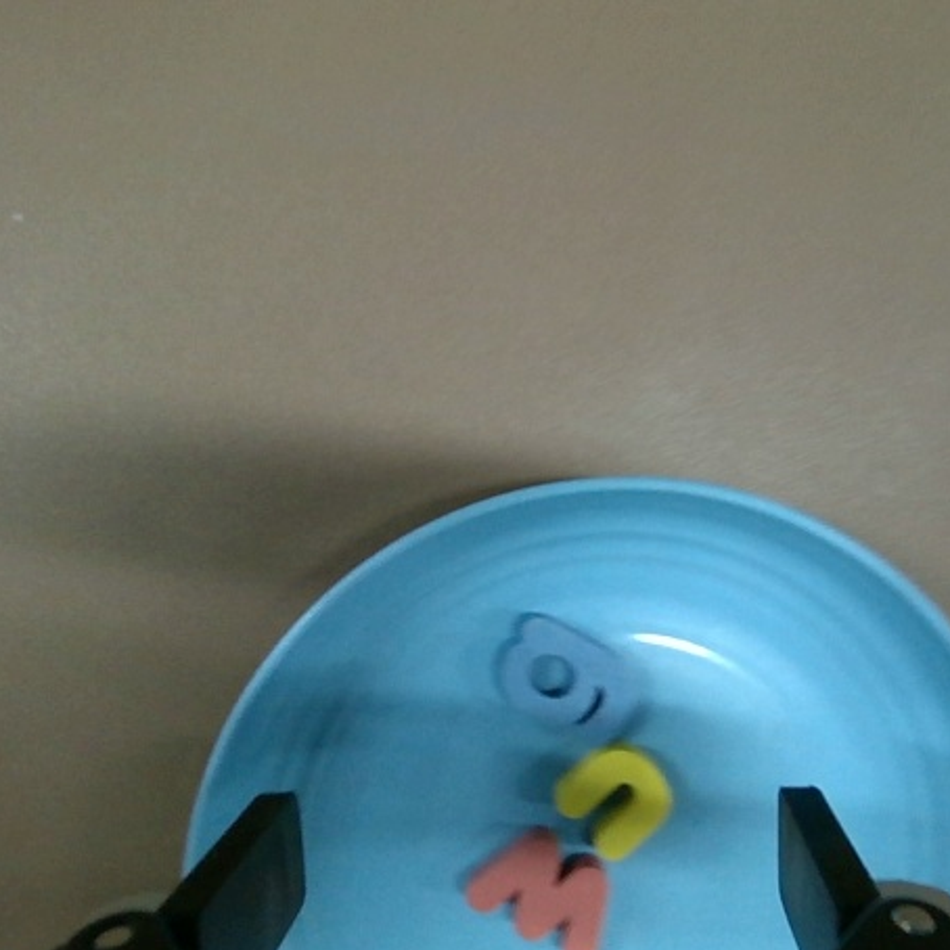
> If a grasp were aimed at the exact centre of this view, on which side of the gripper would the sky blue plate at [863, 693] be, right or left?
right
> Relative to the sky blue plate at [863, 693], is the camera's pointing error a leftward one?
yes
